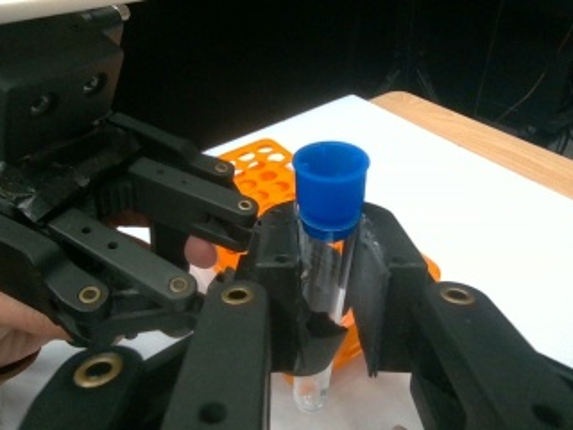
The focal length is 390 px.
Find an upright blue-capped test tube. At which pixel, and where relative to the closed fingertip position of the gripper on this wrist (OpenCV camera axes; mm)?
(324, 260), offset (0, 1, -29)

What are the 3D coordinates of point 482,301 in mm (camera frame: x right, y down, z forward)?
(34, 15, 68)

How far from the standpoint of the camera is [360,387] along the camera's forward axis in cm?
25.6

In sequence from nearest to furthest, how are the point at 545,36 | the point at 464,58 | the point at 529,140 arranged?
the point at 545,36 → the point at 464,58 → the point at 529,140

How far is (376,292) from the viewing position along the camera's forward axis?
0.077 metres

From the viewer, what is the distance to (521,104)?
1.368 meters

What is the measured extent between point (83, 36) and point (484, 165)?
410 millimetres

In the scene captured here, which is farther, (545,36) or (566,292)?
(545,36)

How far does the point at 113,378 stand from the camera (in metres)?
0.054

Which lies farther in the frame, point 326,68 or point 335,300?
point 326,68

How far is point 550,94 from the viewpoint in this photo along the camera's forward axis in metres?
1.336

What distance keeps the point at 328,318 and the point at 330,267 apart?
1.5cm

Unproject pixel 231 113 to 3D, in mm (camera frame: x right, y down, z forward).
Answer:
(-167, -310, 1190)

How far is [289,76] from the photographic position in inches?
49.77

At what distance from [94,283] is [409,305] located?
8.1 cm

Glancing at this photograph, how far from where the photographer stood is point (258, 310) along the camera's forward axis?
0.214ft

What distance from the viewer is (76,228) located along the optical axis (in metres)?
0.117

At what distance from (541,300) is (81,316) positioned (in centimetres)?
31.5
